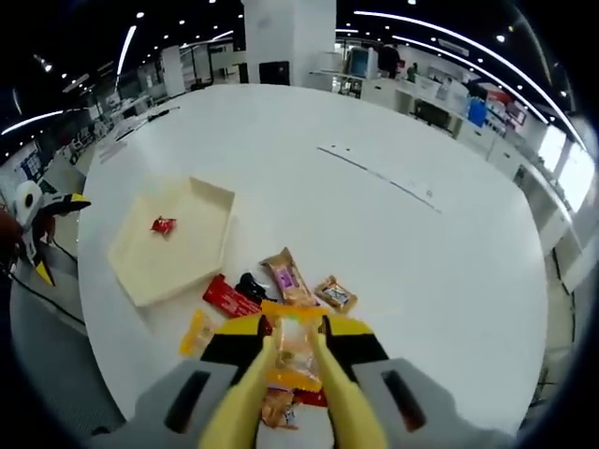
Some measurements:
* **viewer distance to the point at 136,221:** 246 mm
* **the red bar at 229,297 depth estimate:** 187 mm
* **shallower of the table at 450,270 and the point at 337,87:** The table at 450,270
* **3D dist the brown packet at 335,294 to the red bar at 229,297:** 110 mm
